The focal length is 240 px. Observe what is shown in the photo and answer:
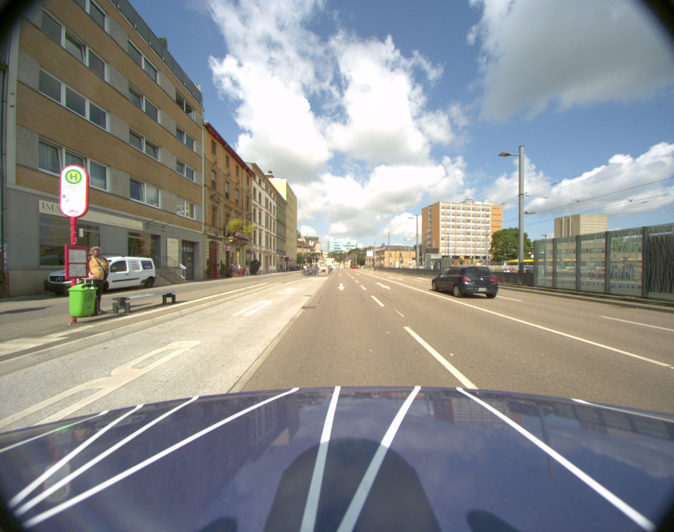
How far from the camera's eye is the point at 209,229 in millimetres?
23528

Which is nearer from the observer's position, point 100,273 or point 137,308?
point 100,273

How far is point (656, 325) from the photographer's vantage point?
669 centimetres

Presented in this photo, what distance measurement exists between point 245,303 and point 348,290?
292 inches

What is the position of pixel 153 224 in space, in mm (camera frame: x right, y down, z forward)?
(-13045, -3124, 16709)

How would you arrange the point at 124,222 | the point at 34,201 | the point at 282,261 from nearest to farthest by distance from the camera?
the point at 34,201 < the point at 124,222 < the point at 282,261

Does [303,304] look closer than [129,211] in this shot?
Yes

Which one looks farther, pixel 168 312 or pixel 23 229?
pixel 23 229

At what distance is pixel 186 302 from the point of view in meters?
9.47

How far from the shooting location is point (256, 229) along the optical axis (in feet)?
122

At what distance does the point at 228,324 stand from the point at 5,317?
6596mm

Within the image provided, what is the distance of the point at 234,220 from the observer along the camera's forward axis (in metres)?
26.6

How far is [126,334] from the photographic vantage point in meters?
5.02

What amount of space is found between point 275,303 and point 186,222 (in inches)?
607

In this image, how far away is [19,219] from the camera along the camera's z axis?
9701 mm

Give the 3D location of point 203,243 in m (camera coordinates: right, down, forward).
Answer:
(-12.97, -2.44, 22.85)

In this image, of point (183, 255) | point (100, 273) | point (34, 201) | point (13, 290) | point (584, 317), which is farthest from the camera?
point (183, 255)

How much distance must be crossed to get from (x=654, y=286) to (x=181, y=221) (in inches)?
1070

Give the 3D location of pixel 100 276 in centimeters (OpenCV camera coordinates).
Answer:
(-660, 21, 656)

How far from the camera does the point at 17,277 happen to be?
9601mm

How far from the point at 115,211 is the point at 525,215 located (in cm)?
2473

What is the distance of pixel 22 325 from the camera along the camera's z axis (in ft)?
19.9

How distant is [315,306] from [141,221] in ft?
46.6
